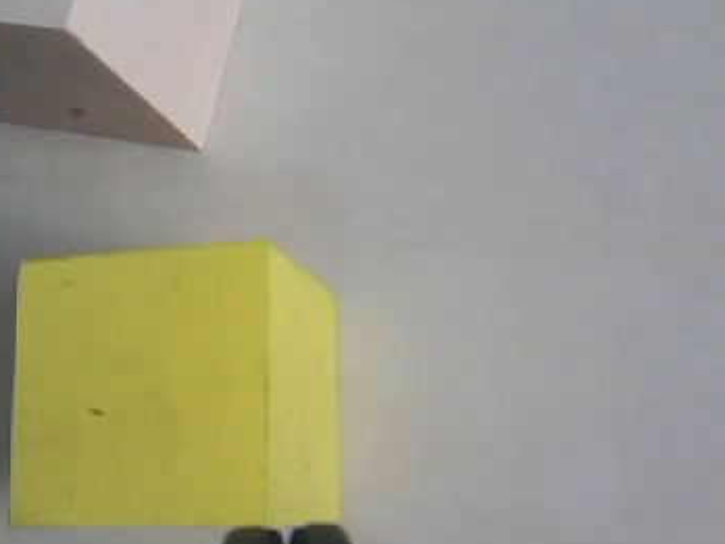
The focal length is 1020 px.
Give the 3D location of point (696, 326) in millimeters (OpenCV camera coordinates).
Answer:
(79, 13, 254)

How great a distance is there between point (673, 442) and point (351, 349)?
0.269 ft

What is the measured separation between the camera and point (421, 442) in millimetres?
262

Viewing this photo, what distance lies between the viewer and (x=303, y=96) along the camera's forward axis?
29.1 cm

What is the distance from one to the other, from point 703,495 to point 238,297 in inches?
4.67

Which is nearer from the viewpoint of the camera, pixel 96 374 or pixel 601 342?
pixel 96 374

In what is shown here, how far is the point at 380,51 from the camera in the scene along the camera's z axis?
0.947ft

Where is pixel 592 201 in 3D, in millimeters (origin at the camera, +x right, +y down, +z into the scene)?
(57, -18, 266)

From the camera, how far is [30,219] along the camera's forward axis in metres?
0.30

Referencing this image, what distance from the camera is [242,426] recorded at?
0.21 m

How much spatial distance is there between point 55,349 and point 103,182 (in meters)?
0.09

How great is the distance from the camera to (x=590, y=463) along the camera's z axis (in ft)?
0.83

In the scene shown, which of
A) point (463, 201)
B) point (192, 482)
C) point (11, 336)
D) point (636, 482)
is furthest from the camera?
point (11, 336)

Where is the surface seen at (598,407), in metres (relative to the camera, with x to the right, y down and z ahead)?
(0.057, 0.033, 0.255)

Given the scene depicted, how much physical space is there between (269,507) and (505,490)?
0.07 meters

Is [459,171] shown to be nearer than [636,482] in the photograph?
No

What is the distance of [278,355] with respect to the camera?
217mm

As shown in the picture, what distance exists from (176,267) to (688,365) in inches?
4.88

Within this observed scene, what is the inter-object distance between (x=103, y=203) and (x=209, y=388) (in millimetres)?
106

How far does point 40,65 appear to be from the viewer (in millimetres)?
245

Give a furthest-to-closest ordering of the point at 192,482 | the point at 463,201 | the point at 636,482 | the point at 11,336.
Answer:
the point at 11,336
the point at 463,201
the point at 636,482
the point at 192,482

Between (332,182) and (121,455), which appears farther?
(332,182)

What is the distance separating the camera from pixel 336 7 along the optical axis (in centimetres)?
29.5
